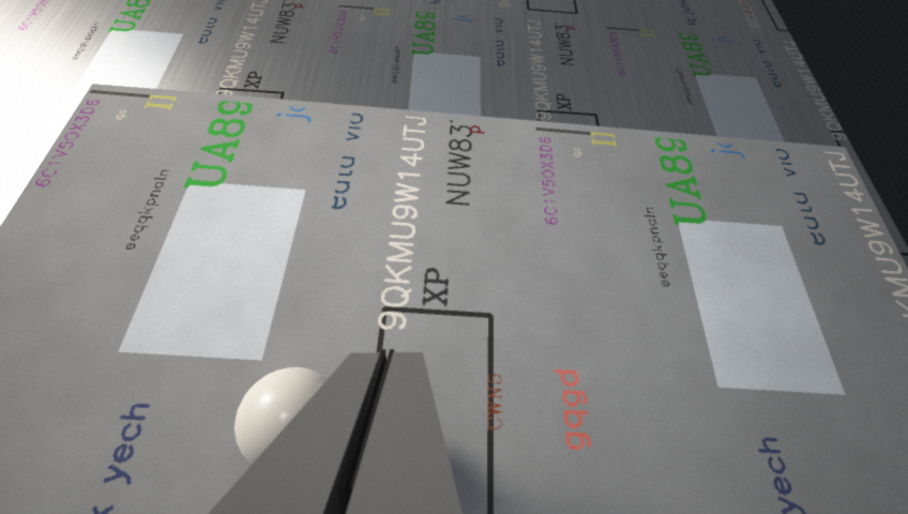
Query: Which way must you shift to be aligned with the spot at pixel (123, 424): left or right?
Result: Left
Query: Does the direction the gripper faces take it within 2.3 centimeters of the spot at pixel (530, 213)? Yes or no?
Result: No
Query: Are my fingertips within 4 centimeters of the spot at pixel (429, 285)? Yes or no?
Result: No
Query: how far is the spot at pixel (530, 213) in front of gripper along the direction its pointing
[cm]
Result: Approximately 8.8 centimeters
